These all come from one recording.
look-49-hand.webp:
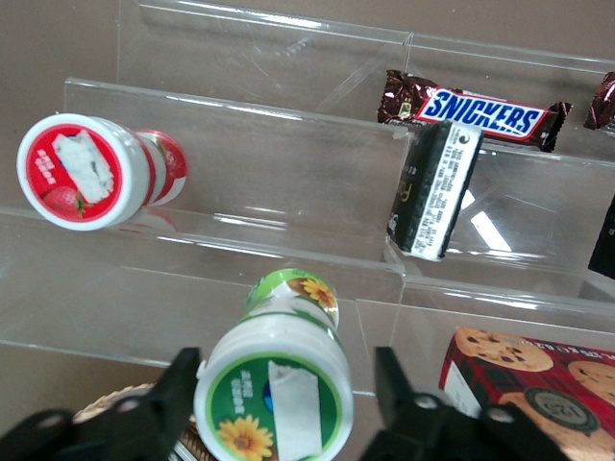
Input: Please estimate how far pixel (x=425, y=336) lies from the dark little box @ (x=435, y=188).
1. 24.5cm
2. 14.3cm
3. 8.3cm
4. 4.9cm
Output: 3.
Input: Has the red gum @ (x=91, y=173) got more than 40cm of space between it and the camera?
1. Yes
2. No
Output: 2.
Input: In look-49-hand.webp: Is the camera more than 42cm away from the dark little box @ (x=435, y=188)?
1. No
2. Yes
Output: 1.
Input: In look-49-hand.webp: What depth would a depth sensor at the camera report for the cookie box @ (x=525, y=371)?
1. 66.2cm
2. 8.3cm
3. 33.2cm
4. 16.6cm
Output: 4.
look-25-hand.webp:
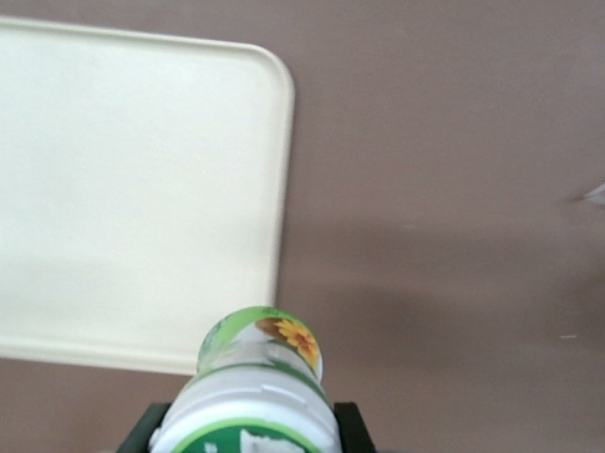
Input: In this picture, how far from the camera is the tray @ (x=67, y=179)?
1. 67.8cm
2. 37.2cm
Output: 2.
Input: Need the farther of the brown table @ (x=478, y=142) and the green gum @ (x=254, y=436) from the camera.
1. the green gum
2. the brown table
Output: 2.
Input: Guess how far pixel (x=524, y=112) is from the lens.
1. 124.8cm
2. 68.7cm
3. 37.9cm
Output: 3.
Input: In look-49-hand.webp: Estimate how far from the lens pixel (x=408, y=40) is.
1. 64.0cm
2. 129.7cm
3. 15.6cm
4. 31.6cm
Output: 4.
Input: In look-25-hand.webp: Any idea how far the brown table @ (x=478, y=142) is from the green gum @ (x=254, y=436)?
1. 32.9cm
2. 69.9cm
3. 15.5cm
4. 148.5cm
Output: 1.
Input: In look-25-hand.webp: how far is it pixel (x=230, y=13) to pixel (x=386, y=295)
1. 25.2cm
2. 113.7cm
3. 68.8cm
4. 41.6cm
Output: 1.
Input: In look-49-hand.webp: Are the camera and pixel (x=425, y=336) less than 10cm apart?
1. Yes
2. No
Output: 2.
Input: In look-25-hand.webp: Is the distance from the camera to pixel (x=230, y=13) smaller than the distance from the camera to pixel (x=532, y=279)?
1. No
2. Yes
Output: 2.
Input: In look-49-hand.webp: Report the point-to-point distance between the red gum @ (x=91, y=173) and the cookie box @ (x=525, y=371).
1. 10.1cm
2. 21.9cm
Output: 2.
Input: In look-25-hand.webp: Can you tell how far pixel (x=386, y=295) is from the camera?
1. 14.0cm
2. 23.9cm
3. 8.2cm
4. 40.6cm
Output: 4.
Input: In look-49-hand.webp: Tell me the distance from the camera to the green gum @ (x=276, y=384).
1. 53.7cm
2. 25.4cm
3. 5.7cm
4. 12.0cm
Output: 4.
